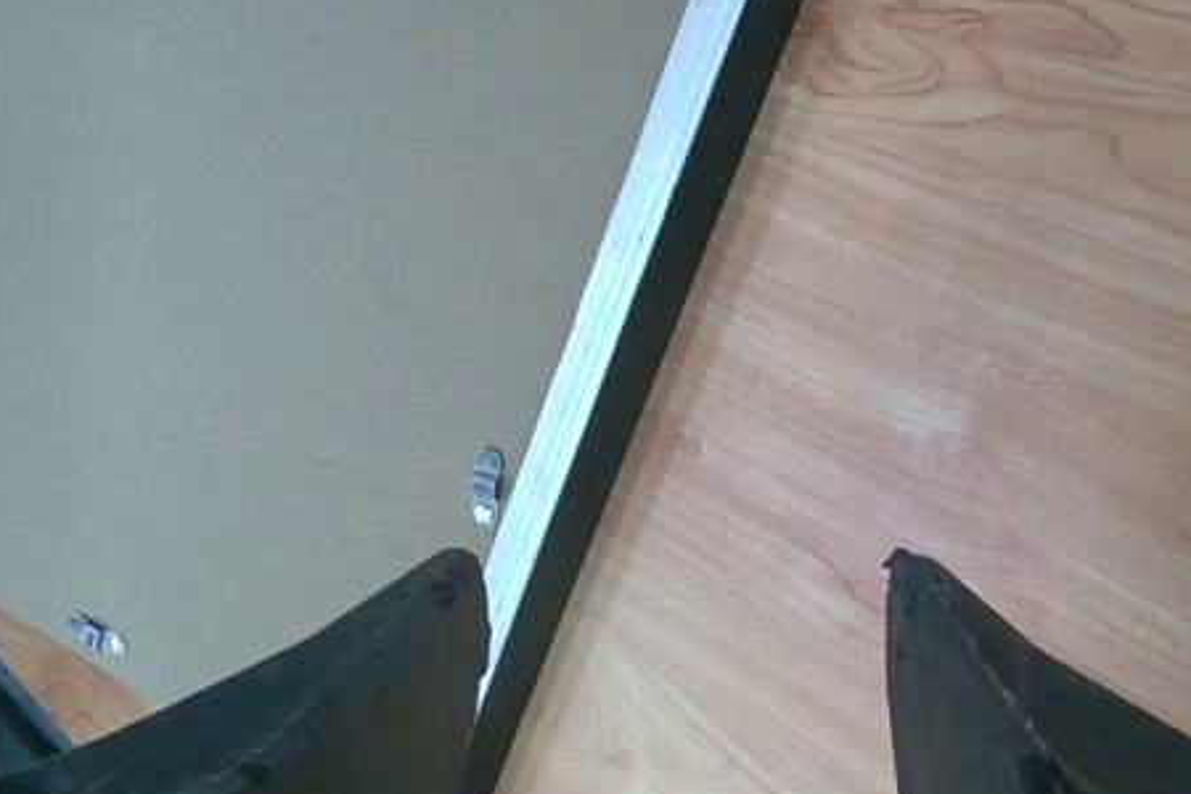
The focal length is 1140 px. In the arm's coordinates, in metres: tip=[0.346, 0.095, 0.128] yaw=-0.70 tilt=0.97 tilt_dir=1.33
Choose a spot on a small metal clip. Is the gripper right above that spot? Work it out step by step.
Small metal clip: at (490, 467)
Spot straight below the gripper: (984, 509)
Gap right in the picture ≈ -0.139 m
Gap up in the picture ≈ 0.006 m
Picture right, in the arm's axes = (cos(yaw), sin(yaw)) = (cos(-0.70), sin(-0.70)) = (0.765, -0.644)
Picture up, in the arm's axes = (-sin(yaw), cos(yaw)) = (0.644, 0.765)
Move = gap right × picture right + gap up × picture up = -0.139 × (0.765, -0.644) + 0.006 × (0.644, 0.765) = (-0.102, 0.094) m
Target = tip + move = (0.346, 0.095) + (-0.102, 0.094) = (0.244, 0.189) m
Length of the move = √((-0.102)² + 0.094²) = 0.139 m
Lined up (within 0.02 m)? 0.139 ≥ 0.02, so no
